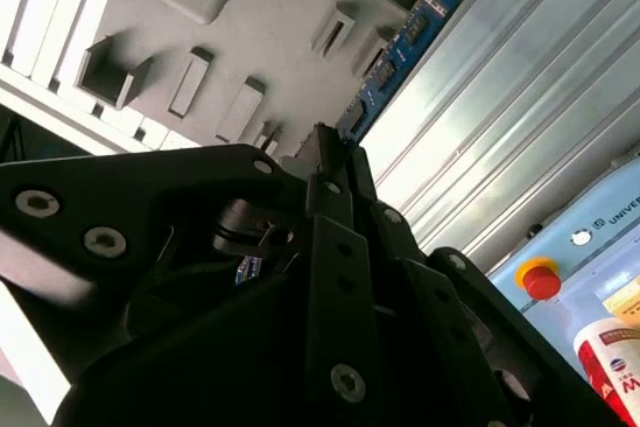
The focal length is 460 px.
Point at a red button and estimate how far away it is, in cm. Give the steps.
Pixel: (542, 284)
Opposite edges: (528, 270), (553, 295)
Apparent size = √((553 − 528)² + (295 − 270)²) = 35 px
True size ≈ 2.9 cm
Distance from the camera = focal length × true size ÷ apparent size = 460 × 2.9 ÷ 35 = 38.1 cm
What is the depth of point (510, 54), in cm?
35.2
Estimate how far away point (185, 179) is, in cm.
9.8
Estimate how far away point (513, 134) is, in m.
0.386
